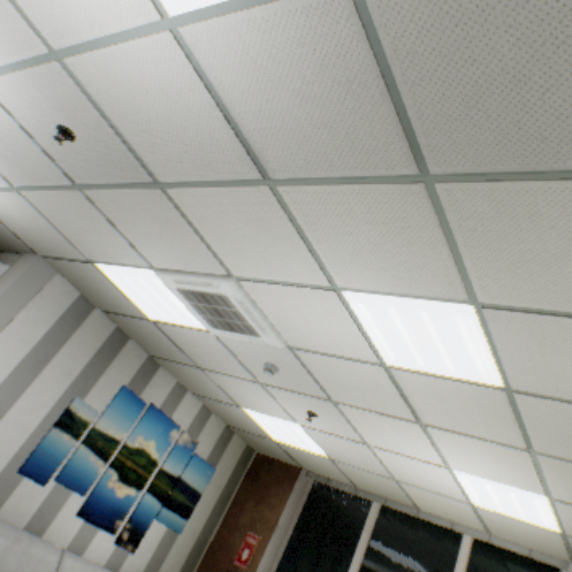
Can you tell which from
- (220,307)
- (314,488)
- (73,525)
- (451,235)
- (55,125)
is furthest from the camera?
(314,488)

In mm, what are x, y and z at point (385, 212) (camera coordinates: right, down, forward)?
(544, -404, 2720)

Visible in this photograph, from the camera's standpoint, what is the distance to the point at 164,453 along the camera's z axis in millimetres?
7855

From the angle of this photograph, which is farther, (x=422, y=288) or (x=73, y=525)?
(x=73, y=525)

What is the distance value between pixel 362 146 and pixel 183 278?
2.64m

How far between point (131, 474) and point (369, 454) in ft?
10.3

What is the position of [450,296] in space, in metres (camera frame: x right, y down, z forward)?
(1.00, 0.05, 3.06)

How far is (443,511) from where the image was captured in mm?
6995

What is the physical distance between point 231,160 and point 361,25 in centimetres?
131

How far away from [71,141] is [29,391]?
363 cm

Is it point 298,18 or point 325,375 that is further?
point 325,375

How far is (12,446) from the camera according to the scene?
6.31 metres

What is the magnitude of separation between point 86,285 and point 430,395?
13.2 feet

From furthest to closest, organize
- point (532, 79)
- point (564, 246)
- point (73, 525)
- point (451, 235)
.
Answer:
point (73, 525) → point (451, 235) → point (564, 246) → point (532, 79)

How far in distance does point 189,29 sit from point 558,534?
6.07m

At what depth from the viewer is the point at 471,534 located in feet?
22.8

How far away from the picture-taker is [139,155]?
346 cm

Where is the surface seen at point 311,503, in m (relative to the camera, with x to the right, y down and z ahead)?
(0.46, 3.25, 8.54)

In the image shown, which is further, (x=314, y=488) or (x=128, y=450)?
(x=314, y=488)

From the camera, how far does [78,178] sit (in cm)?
416

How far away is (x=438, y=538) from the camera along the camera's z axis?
287 inches

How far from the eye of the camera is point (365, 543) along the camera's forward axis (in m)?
7.70

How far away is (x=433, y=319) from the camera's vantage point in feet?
11.0
